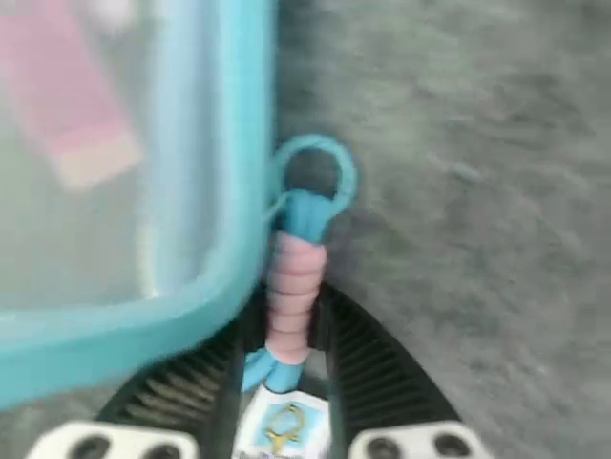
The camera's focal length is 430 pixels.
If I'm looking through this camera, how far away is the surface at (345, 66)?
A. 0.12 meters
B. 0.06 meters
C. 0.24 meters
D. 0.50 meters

A. 0.12 meters

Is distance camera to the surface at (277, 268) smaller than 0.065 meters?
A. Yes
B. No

B. No

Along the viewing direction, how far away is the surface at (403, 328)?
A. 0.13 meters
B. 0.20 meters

A. 0.13 meters

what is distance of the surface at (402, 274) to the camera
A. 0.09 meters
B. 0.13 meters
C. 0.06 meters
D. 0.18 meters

B. 0.13 meters

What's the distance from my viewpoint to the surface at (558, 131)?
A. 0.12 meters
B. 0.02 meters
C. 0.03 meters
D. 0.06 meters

A. 0.12 meters

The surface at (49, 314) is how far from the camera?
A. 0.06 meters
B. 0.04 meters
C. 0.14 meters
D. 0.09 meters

C. 0.14 meters

